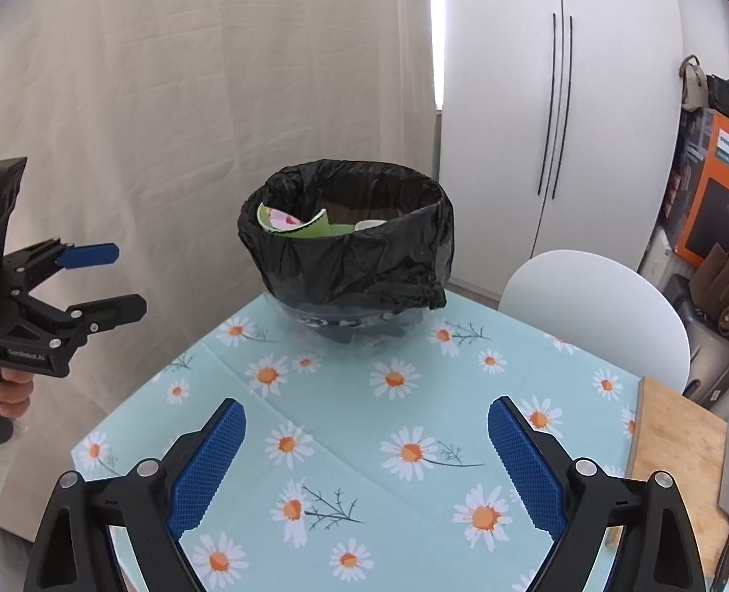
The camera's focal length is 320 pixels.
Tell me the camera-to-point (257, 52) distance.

49.9 cm

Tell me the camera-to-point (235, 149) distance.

57.7 cm

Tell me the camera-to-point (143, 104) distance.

37.5 cm

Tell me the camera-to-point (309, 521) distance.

24.7 cm

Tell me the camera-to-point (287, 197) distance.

42.4 cm

